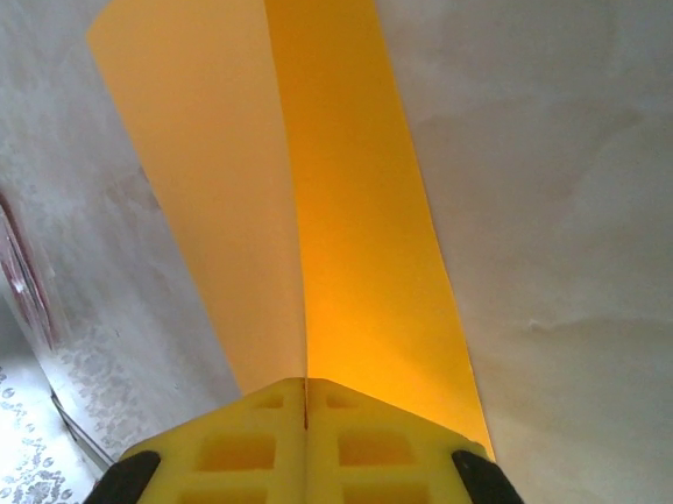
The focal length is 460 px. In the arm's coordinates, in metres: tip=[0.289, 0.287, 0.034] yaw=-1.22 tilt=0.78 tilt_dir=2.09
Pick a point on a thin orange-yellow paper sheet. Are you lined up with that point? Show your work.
Thin orange-yellow paper sheet: at (211, 97)
Spot straight below the gripper: (360, 352)
Error right in the picture: about -0.050 m
Error up in the picture: about 0.047 m
Picture right, in the arm's axes = (cos(yaw), sin(yaw)) = (cos(-1.22), sin(-1.22)) = (0.344, -0.939)
Picture up, in the arm's axes = (-sin(yaw), cos(yaw)) = (0.939, 0.344)
Move = error right * picture right + error up * picture up = -0.050 * (0.344, -0.939) + 0.047 * (0.939, 0.344) = (0.027, 0.063) m
New position = tip + move = (0.289, 0.287) + (0.027, 0.063) = (0.316, 0.350) m
Length of the move = sqrt(0.027^2 + 0.063^2) = 0.069 m
Lined up (within 0.02 m)? 0.069 >= 0.02, so no
